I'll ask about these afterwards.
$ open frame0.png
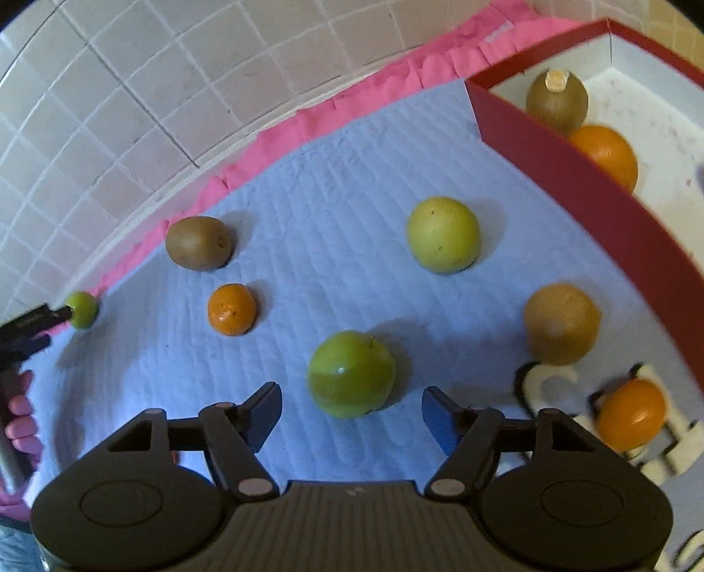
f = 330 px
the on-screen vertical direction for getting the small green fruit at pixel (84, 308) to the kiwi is up
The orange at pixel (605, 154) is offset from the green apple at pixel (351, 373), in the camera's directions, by 0.16 m right, 0.13 m up and 0.02 m back.
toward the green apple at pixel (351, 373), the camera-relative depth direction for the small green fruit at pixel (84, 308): closer
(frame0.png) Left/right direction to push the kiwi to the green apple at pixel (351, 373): left.
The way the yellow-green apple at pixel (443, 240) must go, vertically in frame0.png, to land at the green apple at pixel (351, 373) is down.
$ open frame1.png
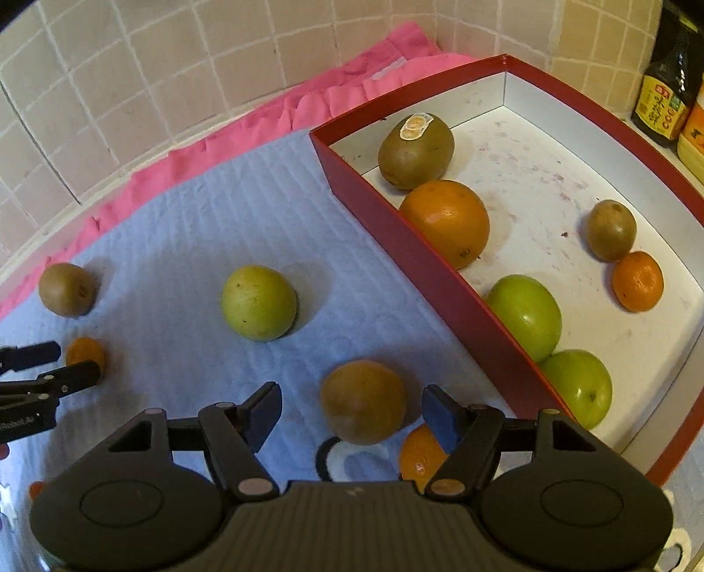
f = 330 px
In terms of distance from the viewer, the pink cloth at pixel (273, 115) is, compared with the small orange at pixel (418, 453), farther.
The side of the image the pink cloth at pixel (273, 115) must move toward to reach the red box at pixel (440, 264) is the right.
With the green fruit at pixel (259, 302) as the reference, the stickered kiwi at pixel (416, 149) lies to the right in the picture.
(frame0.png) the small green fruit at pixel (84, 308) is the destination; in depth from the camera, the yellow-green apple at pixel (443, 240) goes farther
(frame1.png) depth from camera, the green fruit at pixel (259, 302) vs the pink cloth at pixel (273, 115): closer
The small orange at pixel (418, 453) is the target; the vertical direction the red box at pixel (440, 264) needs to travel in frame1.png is down.
